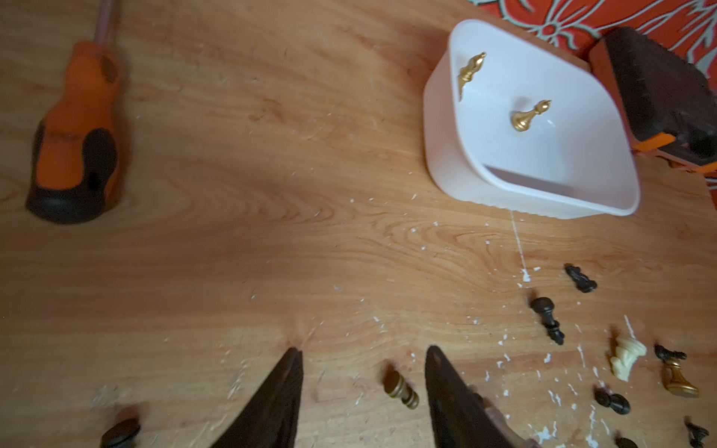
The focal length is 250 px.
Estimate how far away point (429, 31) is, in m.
0.31
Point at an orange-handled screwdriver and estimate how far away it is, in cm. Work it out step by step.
Position in the image: (77, 131)
Edge pixels: (69, 224), (91, 41)
Apparent size = √((91 − 69)² + (224 − 41)²) = 184 px
True size ≈ 11.0 cm
Distance = focal length × true size ÷ apparent size = 250 × 11.0 ÷ 184 = 14.9 cm
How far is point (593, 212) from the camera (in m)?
0.25
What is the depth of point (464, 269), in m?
0.24
